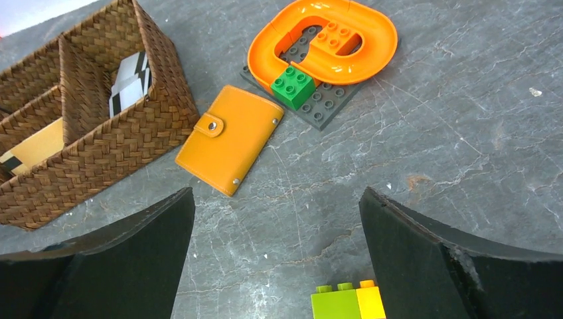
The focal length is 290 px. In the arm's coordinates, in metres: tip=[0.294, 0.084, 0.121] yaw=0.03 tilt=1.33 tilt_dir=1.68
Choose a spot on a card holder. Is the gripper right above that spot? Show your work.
Card holder: at (237, 124)
Where the gripper would land: (318, 232)
Gap right in the picture ~ -0.074 m
Gap up in the picture ~ 0.109 m
Picture right, in the arm's axes = (cos(yaw), sin(yaw)) = (cos(0.03), sin(0.03)) = (1.000, 0.030)
Picture up, in the arm's axes = (-sin(yaw), cos(yaw)) = (-0.030, 1.000)
Move = gap right * picture right + gap up * picture up = -0.074 * (1.000, 0.030) + 0.109 * (-0.030, 1.000) = (-0.077, 0.107) m
Target = tip + move = (0.294, 0.084) + (-0.077, 0.107) = (0.217, 0.191) m
Length of the move = sqrt((-0.077)**2 + 0.107**2) = 0.132 m
Lined up (within 0.02 m)? 0.132 >= 0.02, so no
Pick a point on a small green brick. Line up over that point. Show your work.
Small green brick: at (292, 86)
Where the gripper would land: (318, 232)
Gap right in the picture ~ -0.011 m
Gap up in the picture ~ 0.132 m
Picture right, in the arm's axes = (cos(yaw), sin(yaw)) = (cos(0.03), sin(0.03)) = (1.000, 0.030)
Picture up, in the arm's axes = (-sin(yaw), cos(yaw)) = (-0.030, 1.000)
Move = gap right * picture right + gap up * picture up = -0.011 * (1.000, 0.030) + 0.132 * (-0.030, 1.000) = (-0.015, 0.132) m
Target = tip + move = (0.294, 0.084) + (-0.015, 0.132) = (0.279, 0.216) m
Length of the move = sqrt((-0.015)**2 + 0.132**2) = 0.133 m
Lined up before the move (within 0.02 m)? 0.133 >= 0.02, so no
